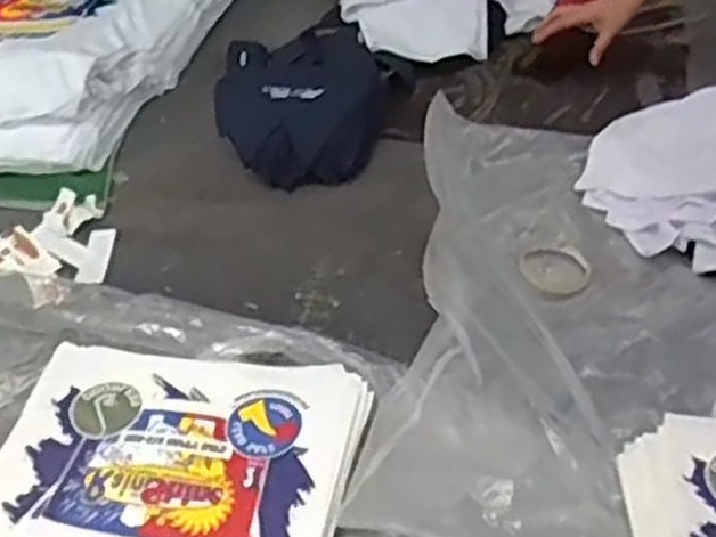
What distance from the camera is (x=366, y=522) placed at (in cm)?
82.9

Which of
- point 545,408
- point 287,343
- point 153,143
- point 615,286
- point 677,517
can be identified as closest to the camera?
point 677,517

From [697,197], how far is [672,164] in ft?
0.28

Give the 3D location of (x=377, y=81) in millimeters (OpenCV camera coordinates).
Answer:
(32, -300, 1457)

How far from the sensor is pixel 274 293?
1110 mm

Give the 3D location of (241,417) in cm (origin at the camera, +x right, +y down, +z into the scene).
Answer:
(-12.0, 15.3, 94.0)

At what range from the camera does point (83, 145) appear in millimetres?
1364

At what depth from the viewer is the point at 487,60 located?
5.250 ft

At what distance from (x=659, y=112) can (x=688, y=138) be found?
8.0cm

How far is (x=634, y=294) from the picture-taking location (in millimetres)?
1074

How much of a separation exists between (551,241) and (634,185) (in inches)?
5.63

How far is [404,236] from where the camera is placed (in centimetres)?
123.5

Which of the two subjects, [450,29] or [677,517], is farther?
[450,29]

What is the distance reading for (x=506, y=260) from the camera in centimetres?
110.0

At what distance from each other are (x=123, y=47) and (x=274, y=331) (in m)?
0.71

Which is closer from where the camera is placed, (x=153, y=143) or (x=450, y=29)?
(x=153, y=143)

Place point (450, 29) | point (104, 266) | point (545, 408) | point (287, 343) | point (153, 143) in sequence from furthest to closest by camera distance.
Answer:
point (450, 29), point (153, 143), point (104, 266), point (287, 343), point (545, 408)

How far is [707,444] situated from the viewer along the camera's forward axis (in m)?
0.87

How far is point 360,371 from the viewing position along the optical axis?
38.48 inches

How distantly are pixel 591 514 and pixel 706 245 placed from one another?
43.2 centimetres

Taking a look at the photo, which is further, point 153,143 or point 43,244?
point 153,143

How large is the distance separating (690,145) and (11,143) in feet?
3.18

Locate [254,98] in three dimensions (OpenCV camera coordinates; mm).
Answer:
(-156, -257, 1366)
